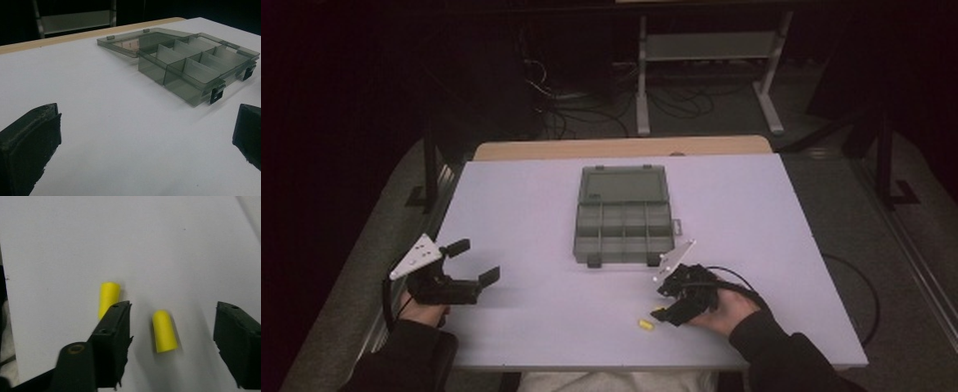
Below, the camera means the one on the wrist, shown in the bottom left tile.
<question>Need the farther of the small yellow earplug at pixel (164, 331) and the tabletop at pixel (78, 248) from the camera.</question>
<answer>the tabletop</answer>
<question>3 cm: is the small yellow earplug at pixel (164, 331) wider than that?</question>
<answer>no</answer>
<question>Straight-line distance, the small yellow earplug at pixel (164, 331) to the tabletop at pixel (78, 248) (centimeters)? No need to be exact.</question>
<answer>9 cm</answer>
